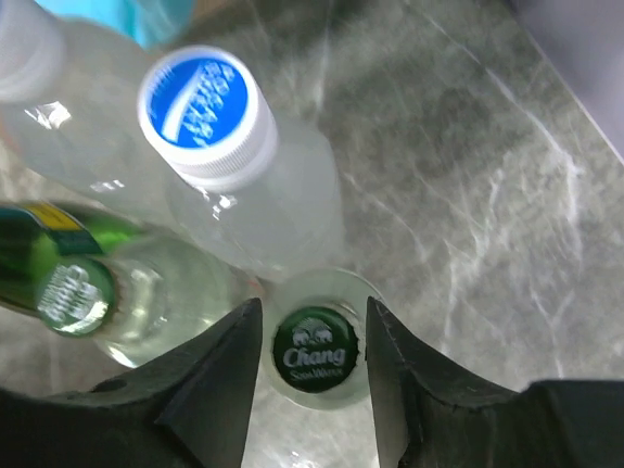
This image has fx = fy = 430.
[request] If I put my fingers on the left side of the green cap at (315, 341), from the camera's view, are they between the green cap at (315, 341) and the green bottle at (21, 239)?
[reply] Yes.
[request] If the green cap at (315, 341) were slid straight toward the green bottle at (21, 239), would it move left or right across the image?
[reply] Left.
